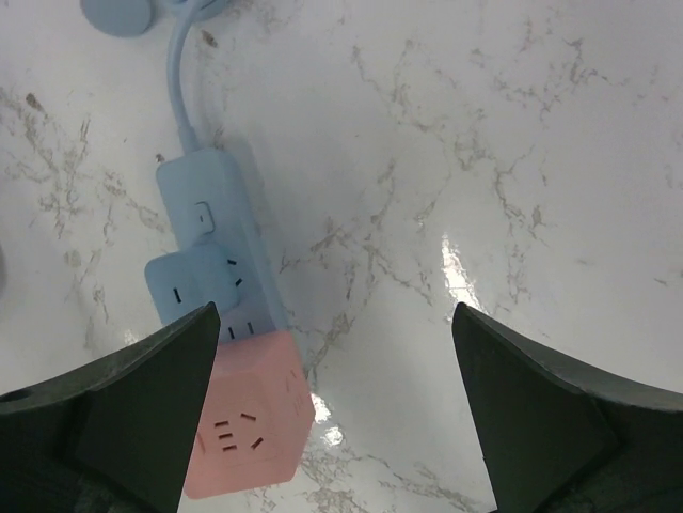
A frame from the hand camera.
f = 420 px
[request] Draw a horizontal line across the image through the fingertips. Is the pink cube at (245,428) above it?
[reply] no
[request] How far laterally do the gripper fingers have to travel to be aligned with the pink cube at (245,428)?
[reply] 4.3 centimeters to the left
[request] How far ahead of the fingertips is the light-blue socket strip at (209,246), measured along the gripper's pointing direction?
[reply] ~7.7 centimeters
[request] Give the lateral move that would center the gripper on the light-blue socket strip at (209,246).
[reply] 7.1 centimeters to the left
